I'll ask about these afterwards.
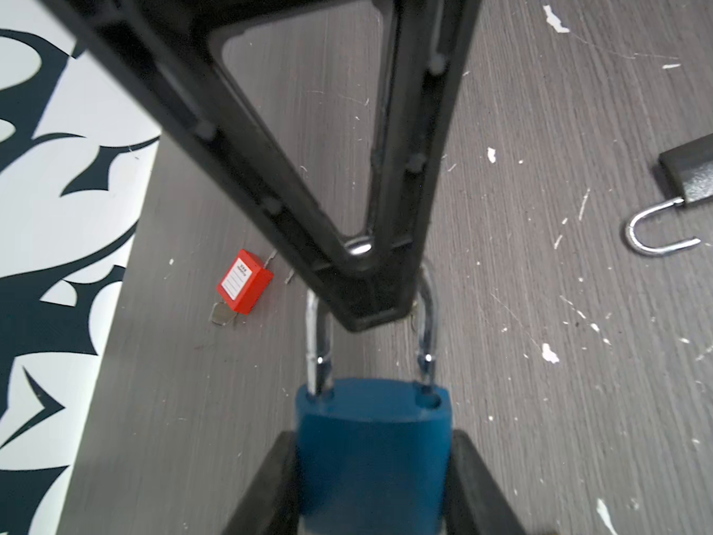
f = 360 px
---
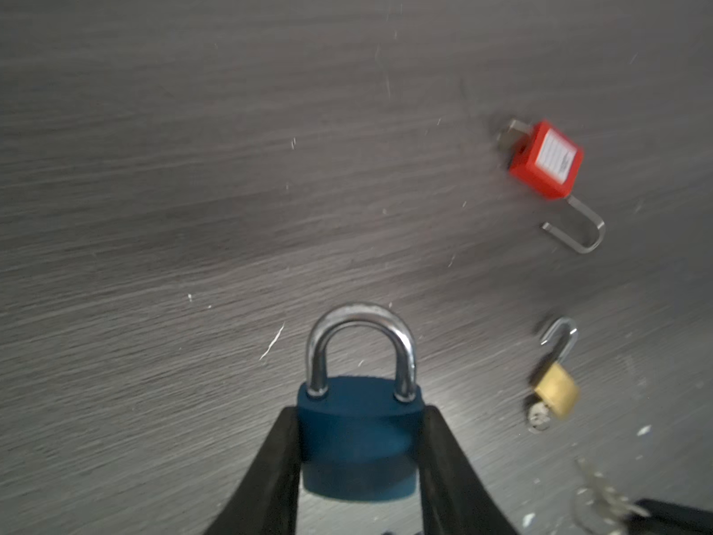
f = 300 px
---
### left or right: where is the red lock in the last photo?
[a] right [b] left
a

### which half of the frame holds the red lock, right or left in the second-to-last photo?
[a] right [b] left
b

